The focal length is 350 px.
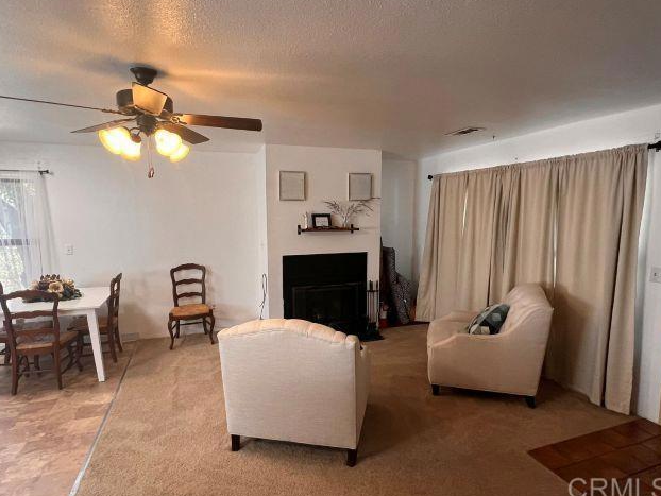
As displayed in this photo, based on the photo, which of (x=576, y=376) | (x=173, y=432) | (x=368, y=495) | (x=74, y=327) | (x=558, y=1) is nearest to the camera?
(x=558, y=1)

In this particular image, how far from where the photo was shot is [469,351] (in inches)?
114

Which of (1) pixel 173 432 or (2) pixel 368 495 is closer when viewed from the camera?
(2) pixel 368 495

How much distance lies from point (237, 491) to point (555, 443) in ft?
7.06

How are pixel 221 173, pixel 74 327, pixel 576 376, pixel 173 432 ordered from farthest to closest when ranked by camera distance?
1. pixel 221 173
2. pixel 74 327
3. pixel 576 376
4. pixel 173 432

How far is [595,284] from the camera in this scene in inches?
116

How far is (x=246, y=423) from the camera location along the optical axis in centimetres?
231

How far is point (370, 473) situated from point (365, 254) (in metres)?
2.80

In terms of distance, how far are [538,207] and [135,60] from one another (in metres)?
3.51

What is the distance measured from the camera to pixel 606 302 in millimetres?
2825

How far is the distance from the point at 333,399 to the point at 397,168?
410cm

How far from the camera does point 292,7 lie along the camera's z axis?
4.64 feet

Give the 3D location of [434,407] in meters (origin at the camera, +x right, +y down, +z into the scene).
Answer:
(0.86, 1.32, 2.90)

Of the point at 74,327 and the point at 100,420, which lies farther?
the point at 74,327

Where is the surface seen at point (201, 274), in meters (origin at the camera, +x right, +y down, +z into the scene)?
(-1.73, 0.36, 4.70)

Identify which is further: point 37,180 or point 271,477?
point 37,180

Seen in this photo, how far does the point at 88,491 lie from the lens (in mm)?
2037

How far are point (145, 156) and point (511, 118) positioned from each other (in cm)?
409

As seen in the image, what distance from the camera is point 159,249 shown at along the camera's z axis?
4.53m

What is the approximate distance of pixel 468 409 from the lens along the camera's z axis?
2.87 m

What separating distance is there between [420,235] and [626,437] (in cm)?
345

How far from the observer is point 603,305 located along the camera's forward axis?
9.37ft

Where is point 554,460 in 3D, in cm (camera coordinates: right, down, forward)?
(146, 138, 227)
